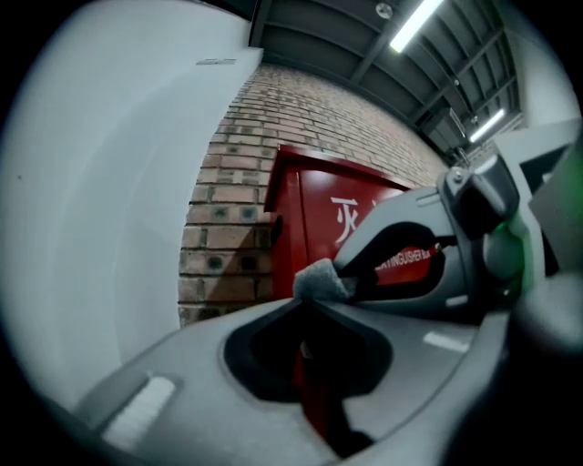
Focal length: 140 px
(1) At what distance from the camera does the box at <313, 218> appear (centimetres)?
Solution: about 15.1 centimeters
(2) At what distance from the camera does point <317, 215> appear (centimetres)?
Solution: about 15.4 centimeters
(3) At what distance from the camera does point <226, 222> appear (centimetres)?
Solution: about 31.5 centimeters
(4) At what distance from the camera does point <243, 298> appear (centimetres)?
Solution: about 27.1 centimeters
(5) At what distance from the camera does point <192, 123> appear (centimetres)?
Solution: about 26.7 centimeters
